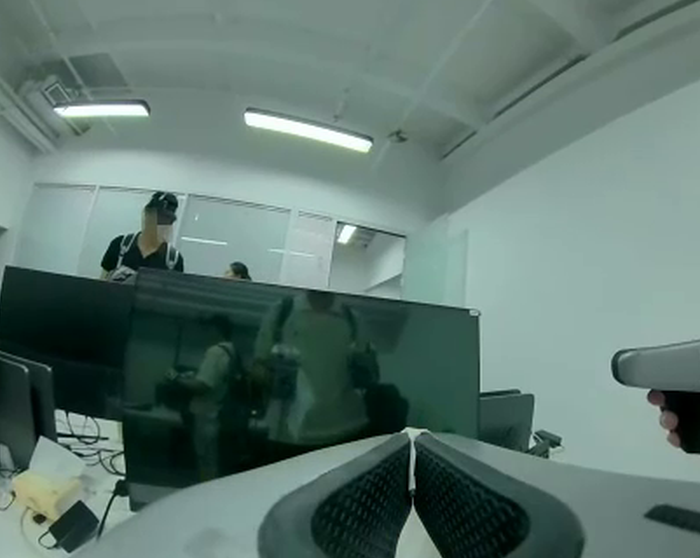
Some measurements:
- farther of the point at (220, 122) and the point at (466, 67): The point at (220, 122)
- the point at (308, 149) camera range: 294 cm
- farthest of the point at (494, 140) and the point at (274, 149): The point at (274, 149)
